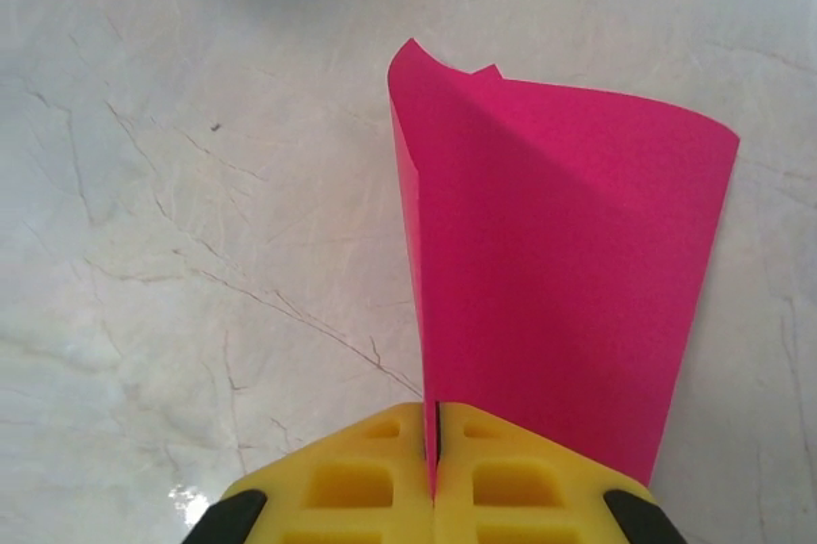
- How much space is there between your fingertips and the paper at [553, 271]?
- About 0.050 m from the paper at [553, 271].
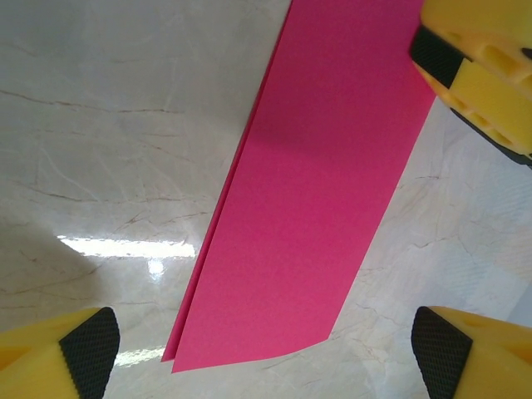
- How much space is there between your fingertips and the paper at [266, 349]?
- About 0.080 m from the paper at [266, 349].
